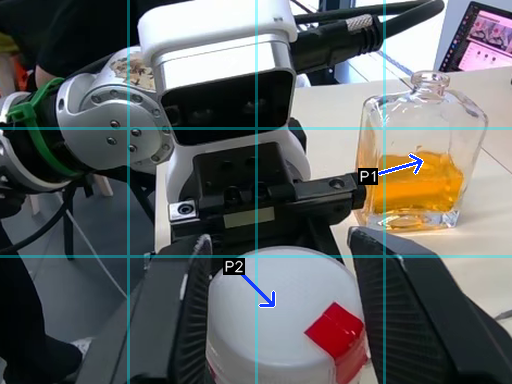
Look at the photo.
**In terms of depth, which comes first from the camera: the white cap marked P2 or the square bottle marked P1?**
white cap

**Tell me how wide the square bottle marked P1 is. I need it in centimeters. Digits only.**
9.9

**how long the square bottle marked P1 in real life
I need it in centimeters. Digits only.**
14.2

